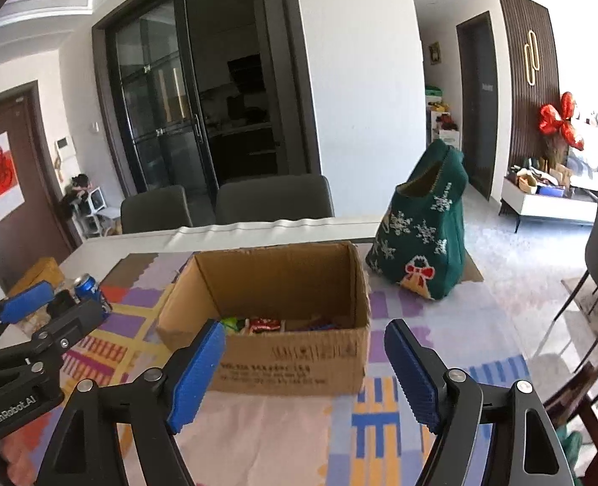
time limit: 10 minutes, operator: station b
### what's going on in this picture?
black and blue robot grippers are reaching over a table with a colourful cloth, an open cardboard box and a green bag with snowflakes on it, in a home.

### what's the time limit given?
the time limit is 10 minutes.

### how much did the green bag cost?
can't tell from the photo

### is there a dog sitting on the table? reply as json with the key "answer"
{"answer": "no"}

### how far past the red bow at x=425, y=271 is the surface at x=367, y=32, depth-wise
Around 22.5 in.

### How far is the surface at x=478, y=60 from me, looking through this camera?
Around 79.7 in.

